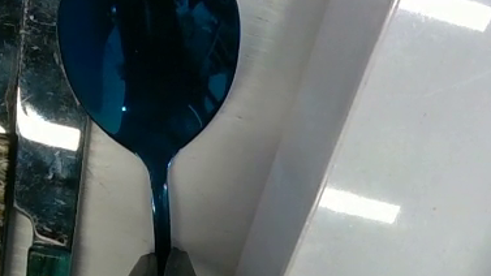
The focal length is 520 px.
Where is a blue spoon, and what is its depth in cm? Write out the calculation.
Position in the image: (147, 24)
Opposite edges: (99, 125), (237, 59)
Apparent size = sqrt((237 - 99)^2 + (125 - 59)^2) = 153 px
Actual size: about 3.5 cm
Distance from the camera = focal length * actual size / apparent size = 520 * 3.5 / 153 = 11.9 cm
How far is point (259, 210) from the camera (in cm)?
14.1
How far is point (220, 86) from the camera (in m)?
0.12
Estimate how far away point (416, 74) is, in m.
0.12
